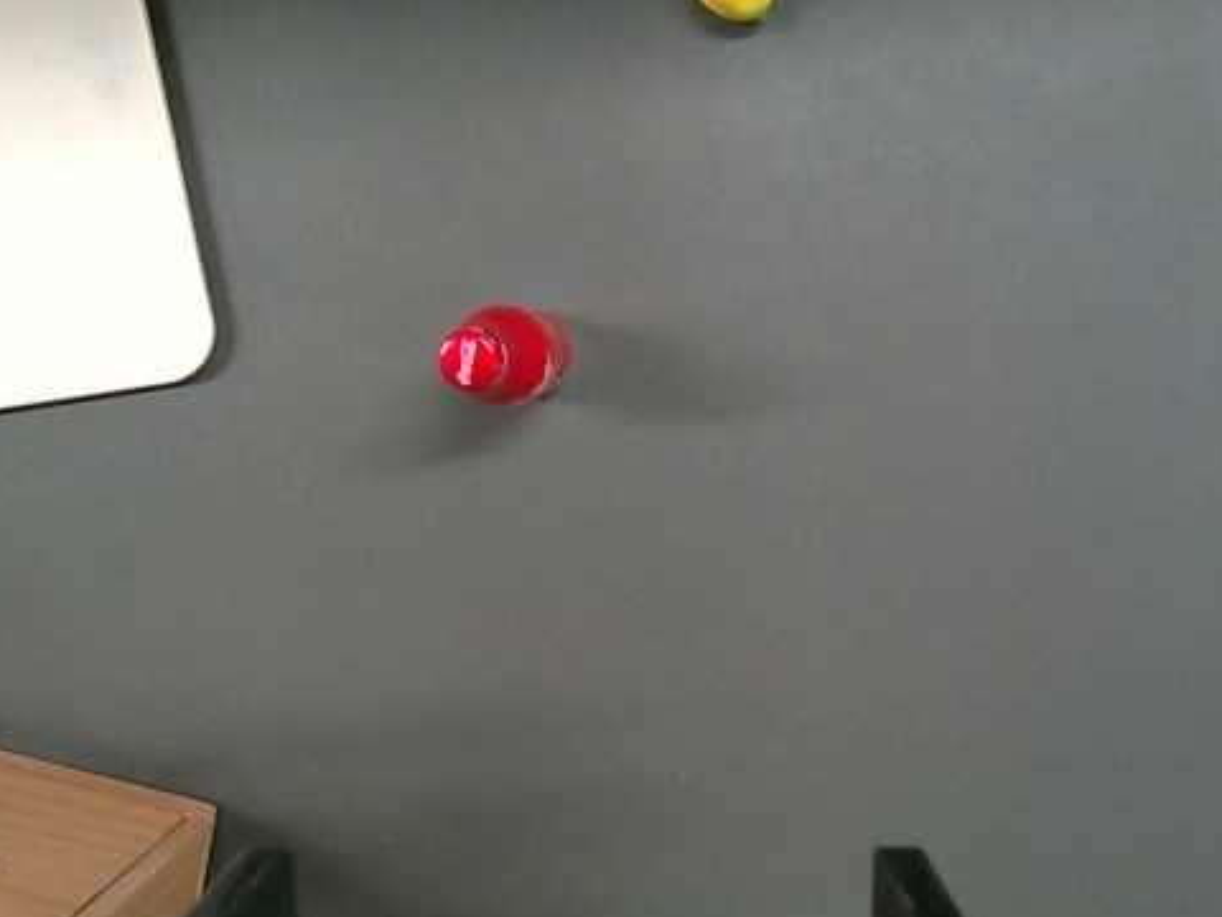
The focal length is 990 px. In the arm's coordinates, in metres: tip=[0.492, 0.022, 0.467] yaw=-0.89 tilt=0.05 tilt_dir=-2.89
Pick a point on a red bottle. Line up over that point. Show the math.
Red bottle: at (500, 357)
Spot straight below the gripper: (639, 482)
Gap right in the image ~ -0.057 m
Gap up in the image ~ 0.079 m
Image right, in the arm's axes = (cos(yaw), sin(yaw)) = (cos(-0.89), sin(-0.89)) = (0.629, -0.777)
Image up, in the arm's axes = (-sin(yaw), cos(yaw)) = (0.777, 0.629)
Move = gap right * image right + gap up * image up = -0.057 * (0.629, -0.777) + 0.079 * (0.777, 0.629) = (0.026, 0.094) m
Goal = tip + move = (0.492, 0.022) + (0.026, 0.094) = (0.518, 0.116) m
Distance to move = sqrt(0.026**2 + 0.094**2) = 0.098 m
Lined up before moving (within 0.02 m)? 0.098 >= 0.02, so no
